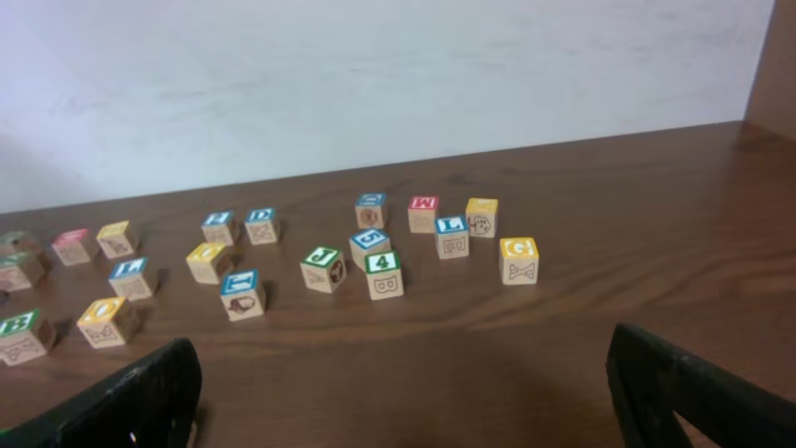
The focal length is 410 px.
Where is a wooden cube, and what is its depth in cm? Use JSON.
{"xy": [108, 322], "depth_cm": 33.5}
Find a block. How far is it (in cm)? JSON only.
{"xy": [518, 248], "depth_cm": 35.4}
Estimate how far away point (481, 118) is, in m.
0.60
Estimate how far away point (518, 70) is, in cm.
56.9
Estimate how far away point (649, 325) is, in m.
0.30
